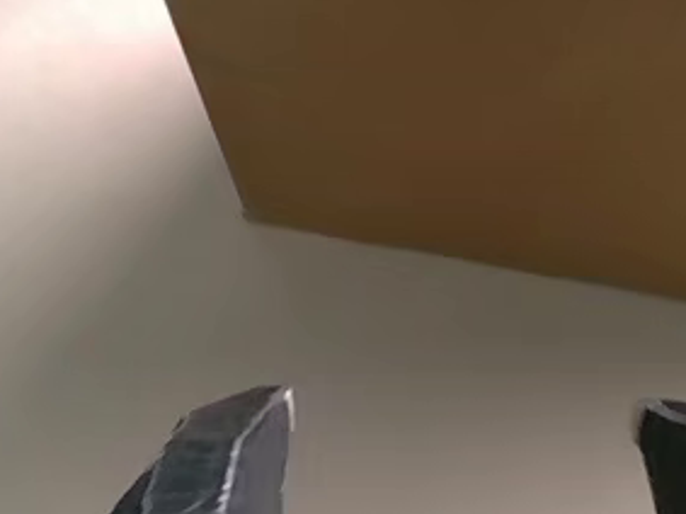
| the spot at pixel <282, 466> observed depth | 9.0 centimeters |
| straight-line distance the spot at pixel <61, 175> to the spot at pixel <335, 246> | 8.4 centimeters |
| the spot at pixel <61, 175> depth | 25.5 centimeters |
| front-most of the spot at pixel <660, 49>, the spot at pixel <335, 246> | the spot at pixel <660, 49> |
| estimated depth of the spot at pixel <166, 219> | 23.6 centimeters |
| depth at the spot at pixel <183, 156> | 24.6 centimeters |
